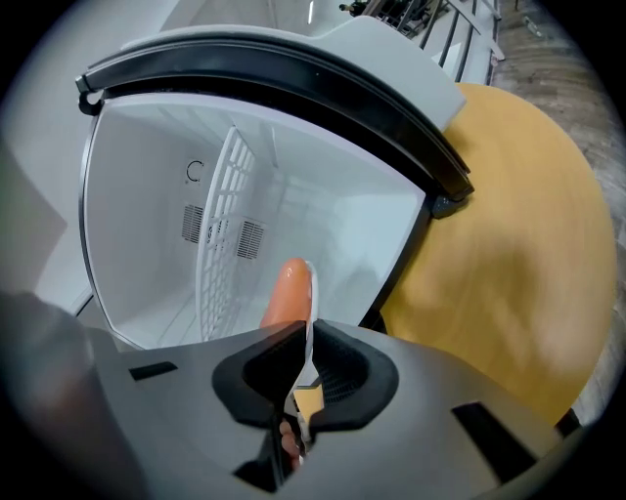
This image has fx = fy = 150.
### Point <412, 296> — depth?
0.164 m

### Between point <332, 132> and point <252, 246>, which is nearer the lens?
point <332, 132>

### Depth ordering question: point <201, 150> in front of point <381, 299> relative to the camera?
no

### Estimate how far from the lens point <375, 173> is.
0.132 m

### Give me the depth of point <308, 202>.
0.316 m

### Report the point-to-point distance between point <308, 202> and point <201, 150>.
0.251 m

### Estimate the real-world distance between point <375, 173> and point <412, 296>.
0.156 m

